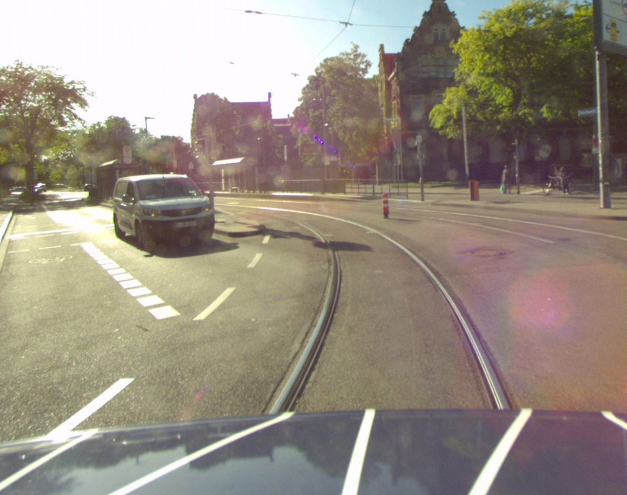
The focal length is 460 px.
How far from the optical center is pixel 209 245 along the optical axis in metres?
12.3

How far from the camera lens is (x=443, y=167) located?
1890 inches

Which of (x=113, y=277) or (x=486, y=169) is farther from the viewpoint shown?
(x=486, y=169)

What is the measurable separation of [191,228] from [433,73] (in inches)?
1690

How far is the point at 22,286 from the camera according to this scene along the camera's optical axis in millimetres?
9067

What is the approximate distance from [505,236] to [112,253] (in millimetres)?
9816

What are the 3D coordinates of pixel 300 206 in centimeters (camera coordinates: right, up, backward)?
(-45, 217, -2421)

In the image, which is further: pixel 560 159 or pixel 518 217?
pixel 560 159

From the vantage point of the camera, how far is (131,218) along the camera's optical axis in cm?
1226

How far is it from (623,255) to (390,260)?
173 inches

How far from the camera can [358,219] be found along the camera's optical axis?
17.3 metres

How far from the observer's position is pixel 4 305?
7.75m

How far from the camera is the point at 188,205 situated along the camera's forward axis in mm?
12081

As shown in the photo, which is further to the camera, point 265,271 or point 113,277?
point 113,277

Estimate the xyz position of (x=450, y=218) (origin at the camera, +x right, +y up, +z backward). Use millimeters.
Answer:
(5070, 1069, -16270)

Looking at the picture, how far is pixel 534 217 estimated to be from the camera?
45.8 ft

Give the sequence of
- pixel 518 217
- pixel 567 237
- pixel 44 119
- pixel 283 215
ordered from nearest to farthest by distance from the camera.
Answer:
pixel 567 237, pixel 518 217, pixel 283 215, pixel 44 119

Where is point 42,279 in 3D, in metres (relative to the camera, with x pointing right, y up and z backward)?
(-4.93, -0.51, -9.56)

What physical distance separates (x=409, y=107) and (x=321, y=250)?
4140 centimetres

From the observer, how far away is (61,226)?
20.9 meters

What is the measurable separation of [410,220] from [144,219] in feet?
28.5

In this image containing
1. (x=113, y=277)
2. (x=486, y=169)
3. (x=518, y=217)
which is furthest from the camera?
(x=486, y=169)

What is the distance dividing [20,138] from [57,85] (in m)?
15.7
